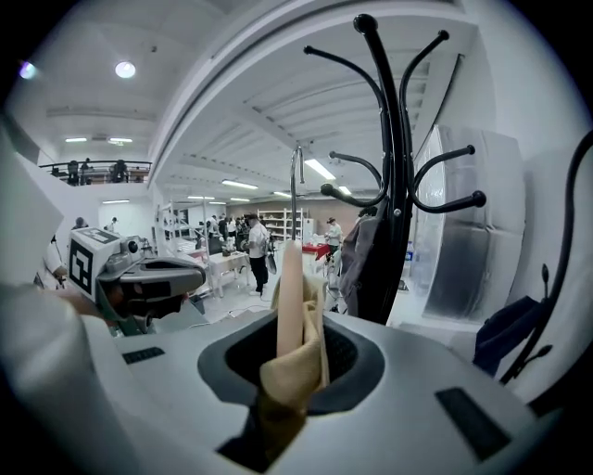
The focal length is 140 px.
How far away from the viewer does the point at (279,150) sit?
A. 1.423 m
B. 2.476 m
B. 2.476 m
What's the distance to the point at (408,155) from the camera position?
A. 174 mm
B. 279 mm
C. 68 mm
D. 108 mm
A. 174 mm
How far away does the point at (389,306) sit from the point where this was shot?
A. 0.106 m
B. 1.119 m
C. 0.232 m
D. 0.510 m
C. 0.232 m
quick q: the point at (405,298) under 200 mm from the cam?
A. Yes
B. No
B. No
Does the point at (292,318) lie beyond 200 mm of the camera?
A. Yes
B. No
B. No
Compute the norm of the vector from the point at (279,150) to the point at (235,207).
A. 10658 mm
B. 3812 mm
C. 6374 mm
B. 3812 mm
